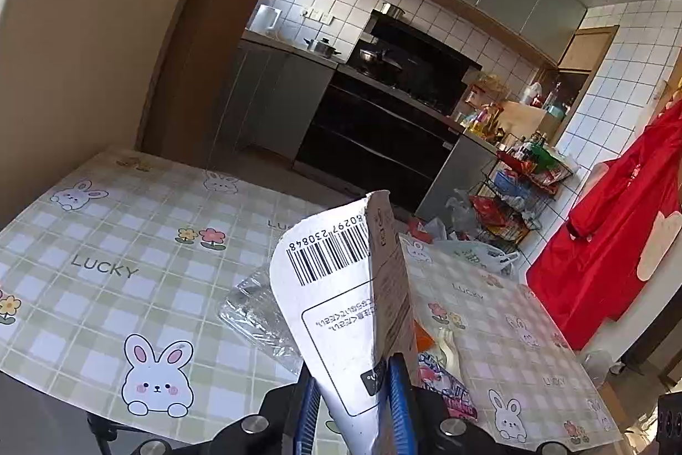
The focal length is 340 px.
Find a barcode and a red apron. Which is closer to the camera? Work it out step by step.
Barcode: pixel (325, 256), depth ≈ 10.8 cm
Red apron: pixel (583, 276), depth ≈ 91.7 cm
Depths: 10.8 < 91.7
Closer: barcode
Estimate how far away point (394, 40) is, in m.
2.054
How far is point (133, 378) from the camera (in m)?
0.261
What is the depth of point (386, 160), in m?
2.158
